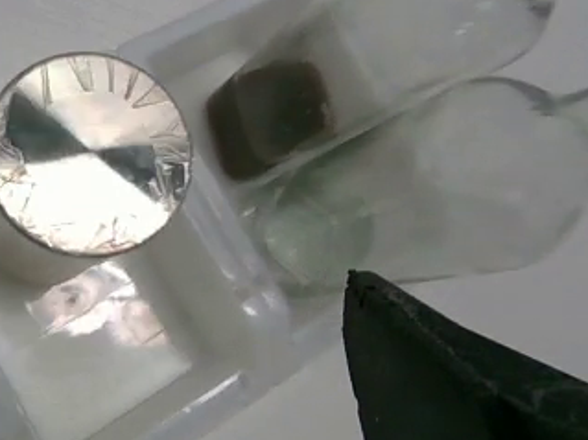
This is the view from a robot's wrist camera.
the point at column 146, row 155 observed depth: 23.3cm.
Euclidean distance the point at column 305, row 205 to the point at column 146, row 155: 10.7cm.
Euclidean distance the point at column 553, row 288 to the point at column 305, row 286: 20.5cm.
